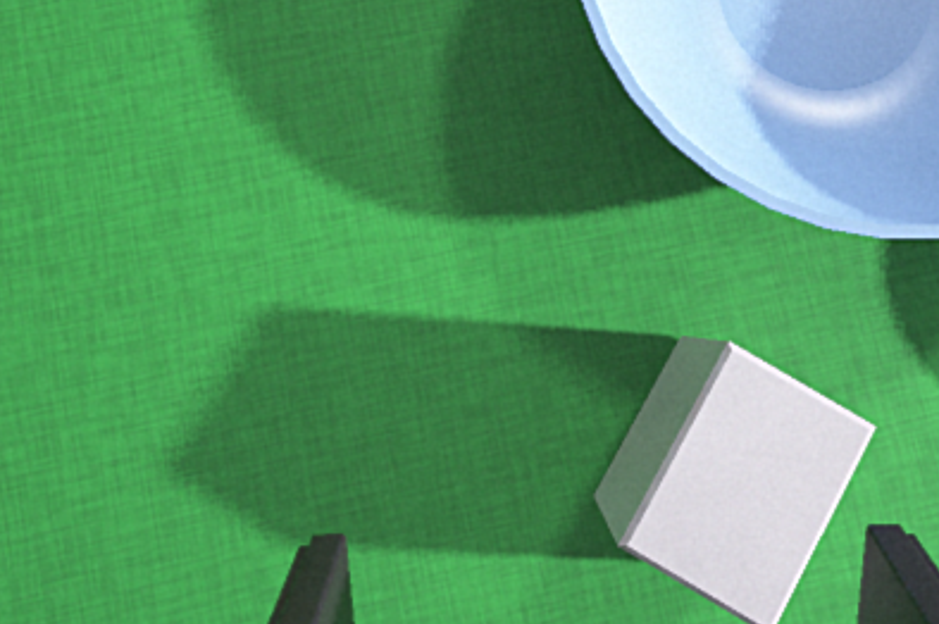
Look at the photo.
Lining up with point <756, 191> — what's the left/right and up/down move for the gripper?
Right: 39 mm, up: 49 mm
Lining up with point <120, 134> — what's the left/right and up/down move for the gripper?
Left: 126 mm, up: 53 mm
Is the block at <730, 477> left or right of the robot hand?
Right
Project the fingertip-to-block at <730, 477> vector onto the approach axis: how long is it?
Approximately 40 mm
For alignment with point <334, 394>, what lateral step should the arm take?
Left: 64 mm
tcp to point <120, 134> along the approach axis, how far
Approximately 115 mm
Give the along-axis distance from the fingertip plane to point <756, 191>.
Approximately 68 mm
